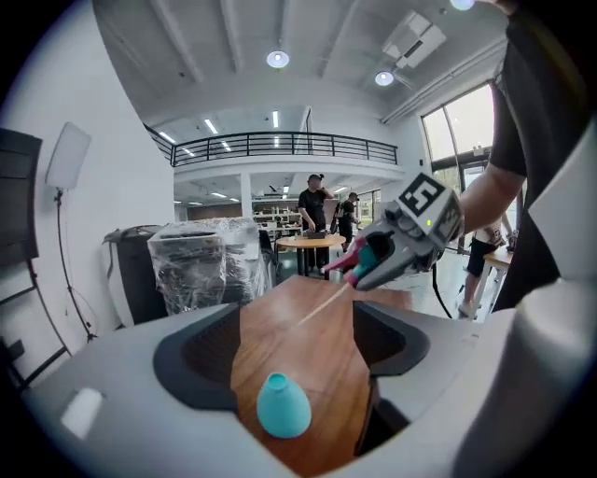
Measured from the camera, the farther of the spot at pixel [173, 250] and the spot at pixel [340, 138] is the spot at pixel [340, 138].
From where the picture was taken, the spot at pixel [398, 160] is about 3.91 m away.
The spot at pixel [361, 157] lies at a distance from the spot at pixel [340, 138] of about 0.87 m.
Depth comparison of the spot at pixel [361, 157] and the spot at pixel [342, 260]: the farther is the spot at pixel [361, 157].
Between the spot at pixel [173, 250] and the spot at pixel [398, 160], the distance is 5.90 m.
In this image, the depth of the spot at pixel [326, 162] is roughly 3.65 m.
